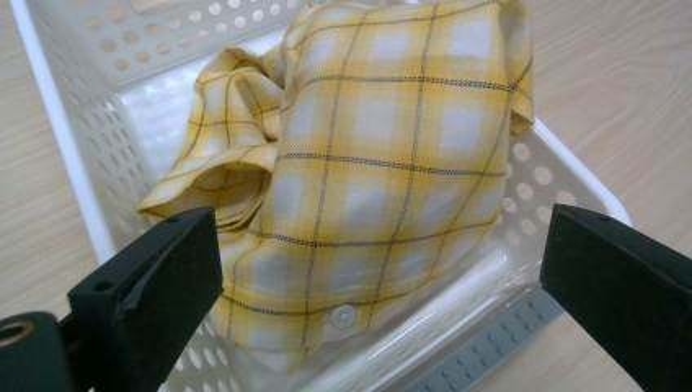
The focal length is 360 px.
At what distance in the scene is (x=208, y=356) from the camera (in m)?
0.145

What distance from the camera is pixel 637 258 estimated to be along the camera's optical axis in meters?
0.065

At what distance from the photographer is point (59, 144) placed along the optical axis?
134 mm

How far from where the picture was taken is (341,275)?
0.429 ft

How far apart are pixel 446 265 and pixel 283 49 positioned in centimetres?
13.6

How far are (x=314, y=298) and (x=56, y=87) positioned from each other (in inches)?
5.48

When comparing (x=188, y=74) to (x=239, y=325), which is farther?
(x=188, y=74)

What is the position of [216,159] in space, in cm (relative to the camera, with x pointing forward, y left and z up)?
(16.1, 5.9, 1.7)

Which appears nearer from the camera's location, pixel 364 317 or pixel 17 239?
pixel 364 317

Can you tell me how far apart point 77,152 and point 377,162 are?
0.114 metres

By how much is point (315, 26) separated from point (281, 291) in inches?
4.38

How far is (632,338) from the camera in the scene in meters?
0.067

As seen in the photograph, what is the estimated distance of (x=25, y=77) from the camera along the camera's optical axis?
9.41 inches

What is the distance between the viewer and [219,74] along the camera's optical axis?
0.736 feet

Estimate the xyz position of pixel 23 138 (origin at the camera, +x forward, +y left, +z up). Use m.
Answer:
(0.220, 0.202, 0.036)

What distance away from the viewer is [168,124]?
22.9cm

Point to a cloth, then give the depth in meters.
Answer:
[384,270], 0.138 meters
